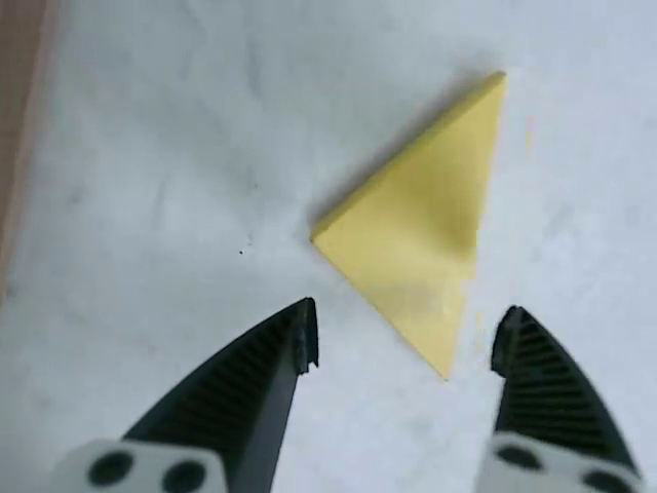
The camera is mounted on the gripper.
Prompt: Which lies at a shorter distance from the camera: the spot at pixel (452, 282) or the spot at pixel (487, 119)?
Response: In the comparison between the spot at pixel (452, 282) and the spot at pixel (487, 119), the closer to the camera is the spot at pixel (487, 119).

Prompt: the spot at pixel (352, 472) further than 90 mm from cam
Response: yes

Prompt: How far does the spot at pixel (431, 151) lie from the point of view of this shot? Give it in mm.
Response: The camera sees the spot at pixel (431, 151) at a depth of 130 mm.

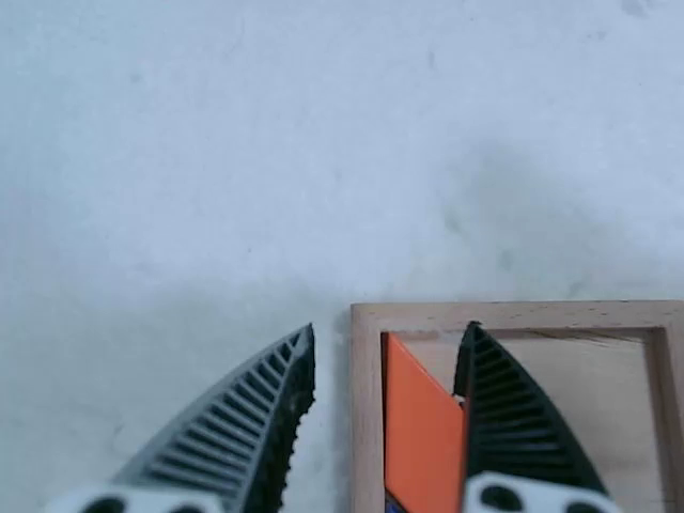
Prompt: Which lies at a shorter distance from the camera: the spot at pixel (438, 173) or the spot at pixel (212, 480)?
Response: In the comparison between the spot at pixel (438, 173) and the spot at pixel (212, 480), the closer to the camera is the spot at pixel (212, 480).

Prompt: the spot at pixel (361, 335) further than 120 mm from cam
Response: yes

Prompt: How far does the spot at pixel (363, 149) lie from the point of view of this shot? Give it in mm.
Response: The camera sees the spot at pixel (363, 149) at a depth of 190 mm.

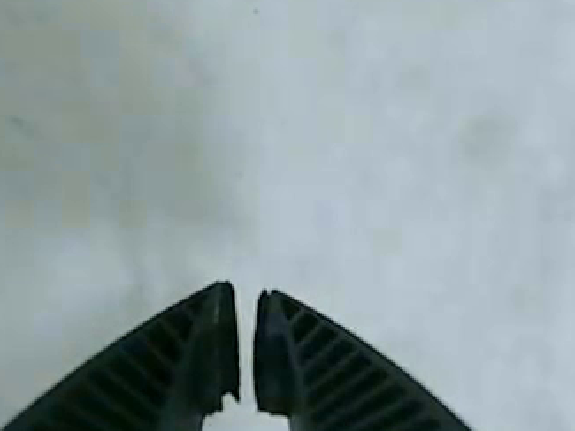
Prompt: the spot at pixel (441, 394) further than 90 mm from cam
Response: yes

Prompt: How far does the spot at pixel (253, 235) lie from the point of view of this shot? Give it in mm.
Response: The camera sees the spot at pixel (253, 235) at a depth of 138 mm.

